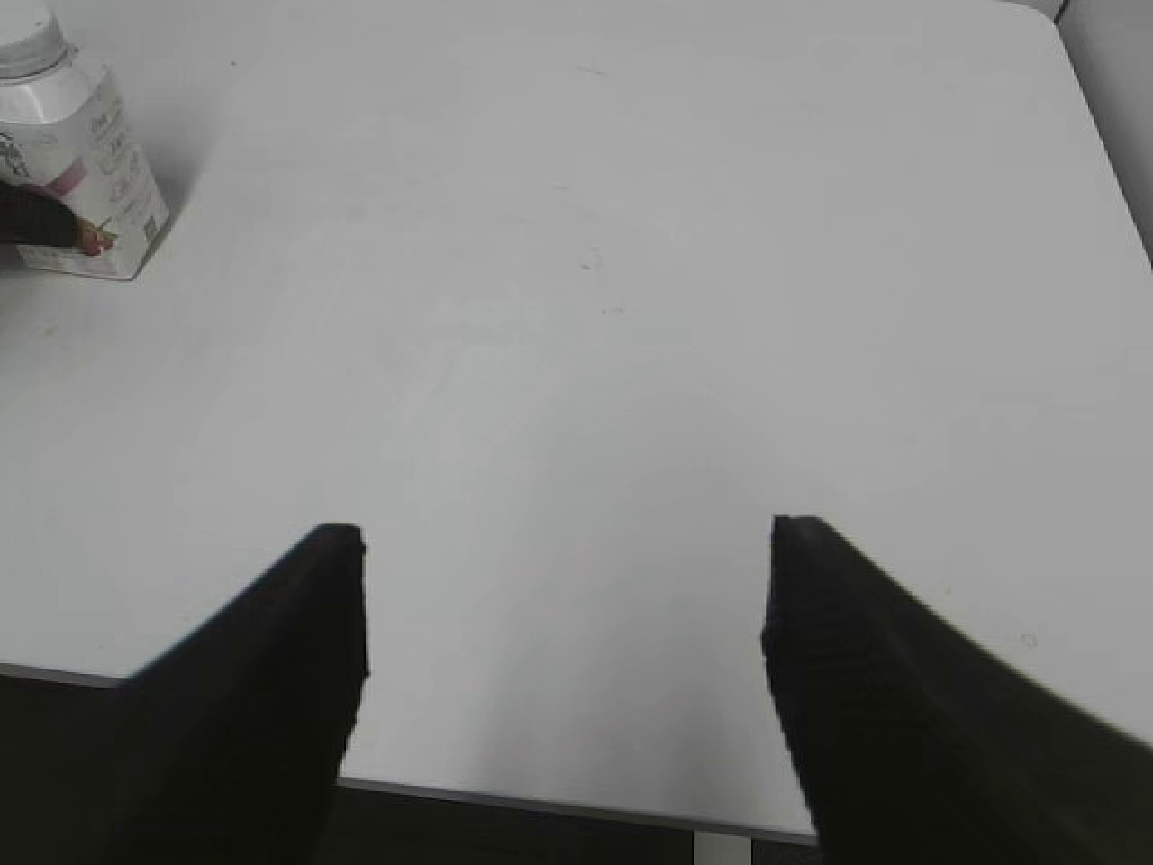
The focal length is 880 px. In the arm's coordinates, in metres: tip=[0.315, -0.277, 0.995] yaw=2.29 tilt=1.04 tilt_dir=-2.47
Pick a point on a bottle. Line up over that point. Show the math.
Bottle: at (80, 172)
Spot straight below the gripper: (519, 850)
Error right in the image ≈ -0.199 m
Error up in the image ≈ 0.265 m
Image right, in the arm's axes = (cos(yaw), sin(yaw)) = (cos(2.29), sin(2.29)) = (-0.659, 0.752)
Image up, in the arm's axes = (-sin(yaw), cos(yaw)) = (-0.752, -0.659)
Move = error right × image right + error up × image up = -0.199 × (-0.659, 0.752) + 0.265 × (-0.752, -0.659) = (-0.068, -0.324) m
Goal = tip + move = (0.315, -0.277) + (-0.068, -0.324) = (0.247, -0.601) m
Length of the move = √((-0.068)² + (-0.324)²) = 0.331 m
Already lined up (within 0.02 m)? 0.331 ≥ 0.02, so no
